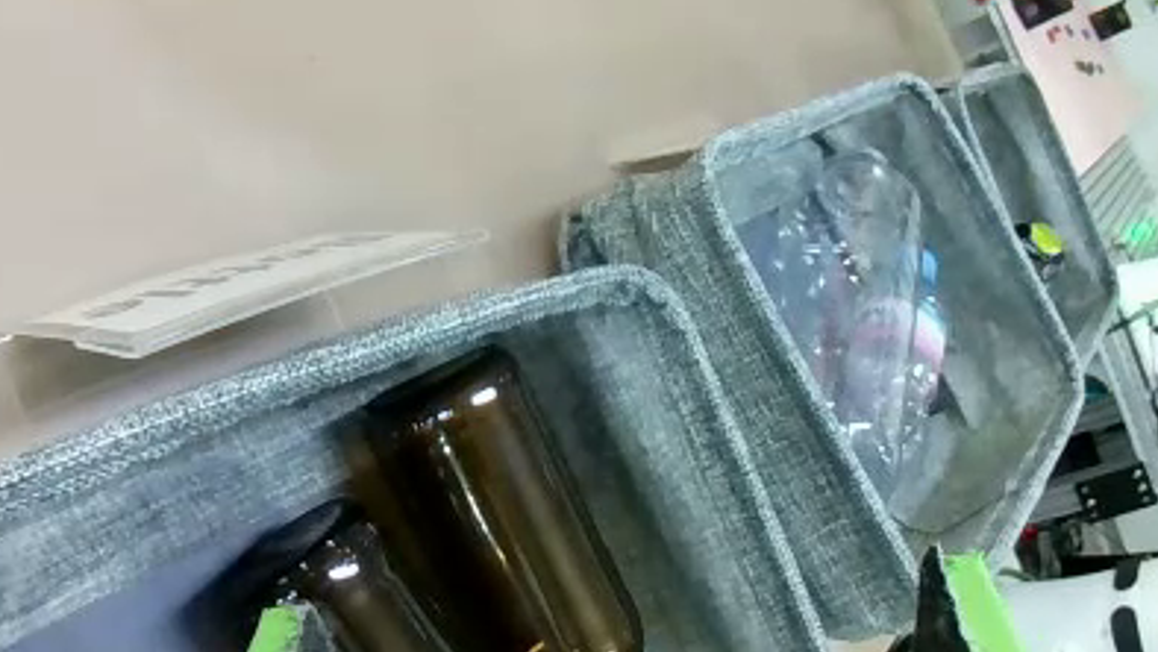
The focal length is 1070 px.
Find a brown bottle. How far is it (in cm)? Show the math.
Position in the image: (459, 442)
Edges: (500, 642), (621, 581)
Span in the image = √((621 - 500)² + (642 - 581)²) = 136 px
True span ≈ 4.5 cm
Depth = focal length · true span / span in the image = 1070 · 4.5 / 136 = 35.4 cm
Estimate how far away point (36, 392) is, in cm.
27.5
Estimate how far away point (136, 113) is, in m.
0.326
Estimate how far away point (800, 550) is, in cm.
40.3
